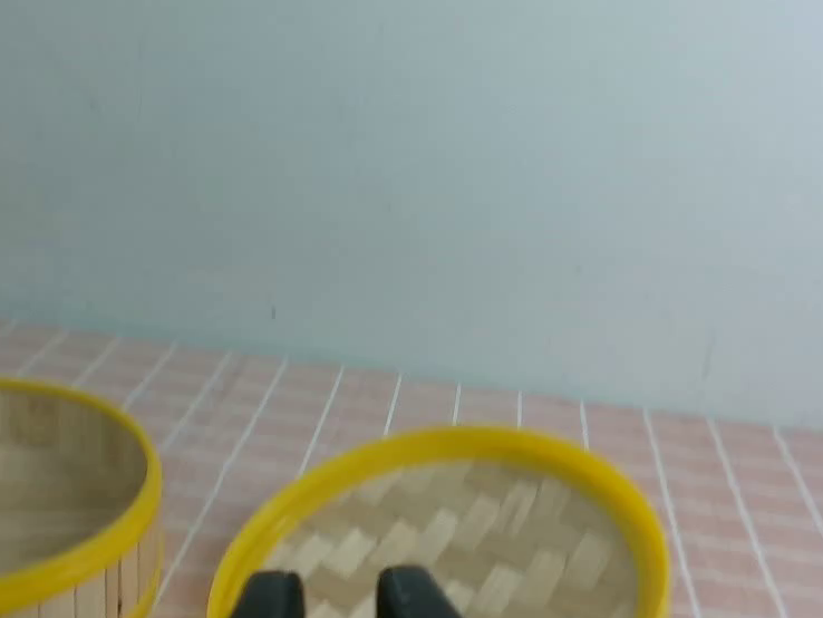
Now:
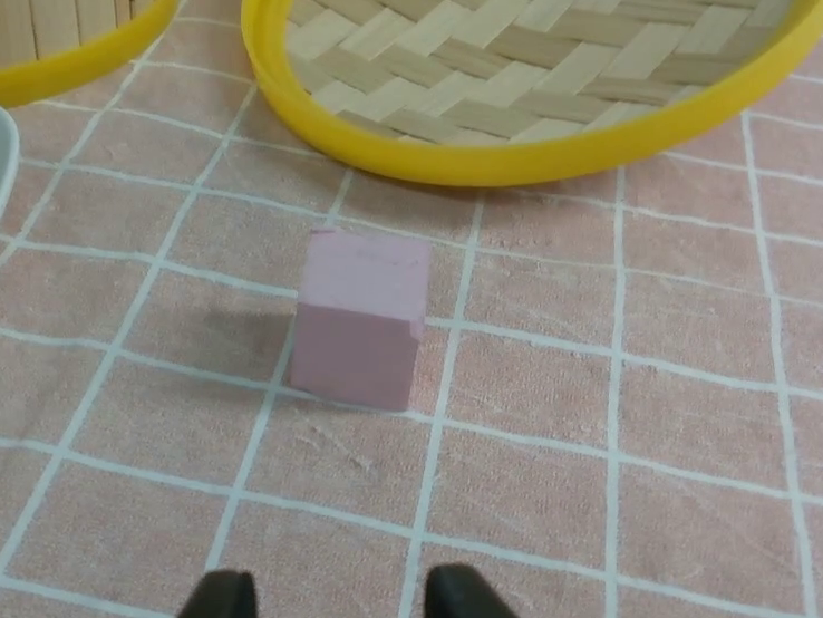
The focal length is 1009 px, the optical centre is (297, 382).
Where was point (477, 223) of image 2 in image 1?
out of view
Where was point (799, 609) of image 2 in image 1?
out of view
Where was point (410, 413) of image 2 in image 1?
out of view
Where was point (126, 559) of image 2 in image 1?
out of view
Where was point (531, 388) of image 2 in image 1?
out of view
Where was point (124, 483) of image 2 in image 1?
out of view
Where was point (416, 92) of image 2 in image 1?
out of view
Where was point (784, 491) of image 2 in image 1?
out of view
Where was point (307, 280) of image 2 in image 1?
out of view
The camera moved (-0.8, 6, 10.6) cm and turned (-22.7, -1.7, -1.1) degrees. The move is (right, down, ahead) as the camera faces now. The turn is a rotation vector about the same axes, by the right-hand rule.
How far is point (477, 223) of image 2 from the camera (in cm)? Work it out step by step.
Match in image 1: out of view, so can't triangulate
Depth by eye: about 34.6 cm
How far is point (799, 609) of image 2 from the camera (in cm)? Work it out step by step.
Match in image 1: out of view, so can't triangulate
Depth by eye: about 24.5 cm
